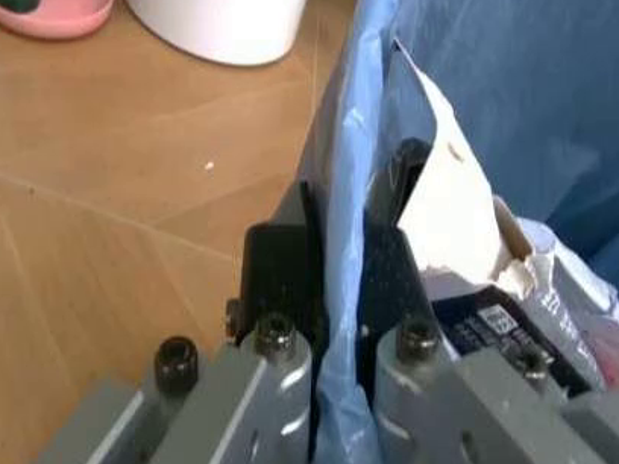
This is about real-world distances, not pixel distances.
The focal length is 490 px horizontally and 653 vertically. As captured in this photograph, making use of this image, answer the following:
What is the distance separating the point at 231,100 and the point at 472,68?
0.626 metres

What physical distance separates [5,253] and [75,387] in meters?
0.150

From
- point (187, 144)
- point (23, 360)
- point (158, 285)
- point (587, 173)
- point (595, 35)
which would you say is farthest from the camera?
point (187, 144)

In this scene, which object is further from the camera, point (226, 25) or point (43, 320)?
point (226, 25)

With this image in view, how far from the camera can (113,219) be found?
572mm

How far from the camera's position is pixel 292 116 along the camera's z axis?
0.812 m

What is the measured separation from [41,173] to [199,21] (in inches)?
12.48

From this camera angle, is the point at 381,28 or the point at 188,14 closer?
the point at 381,28

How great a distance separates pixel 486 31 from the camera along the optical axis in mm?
180

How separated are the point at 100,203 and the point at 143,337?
14.9cm

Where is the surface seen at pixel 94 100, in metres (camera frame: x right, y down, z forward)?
(-0.303, -0.139, 0.666)

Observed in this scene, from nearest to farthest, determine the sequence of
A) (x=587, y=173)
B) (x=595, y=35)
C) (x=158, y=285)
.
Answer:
(x=595, y=35) < (x=587, y=173) < (x=158, y=285)

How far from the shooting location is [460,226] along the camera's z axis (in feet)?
0.457

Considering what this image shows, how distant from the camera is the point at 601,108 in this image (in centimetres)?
20.1

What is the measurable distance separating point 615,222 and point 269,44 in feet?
2.272

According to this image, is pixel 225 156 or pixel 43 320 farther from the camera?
pixel 225 156

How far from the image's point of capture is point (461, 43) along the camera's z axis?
0.179 meters

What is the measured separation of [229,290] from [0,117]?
34.1 centimetres

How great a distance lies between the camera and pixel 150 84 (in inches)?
28.56

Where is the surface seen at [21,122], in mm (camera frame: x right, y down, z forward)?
(-371, -106, 601)

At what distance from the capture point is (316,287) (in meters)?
0.100

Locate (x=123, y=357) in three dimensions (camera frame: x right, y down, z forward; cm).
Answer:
(-19.0, 9.6, 48.9)

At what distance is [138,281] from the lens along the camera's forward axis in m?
0.542
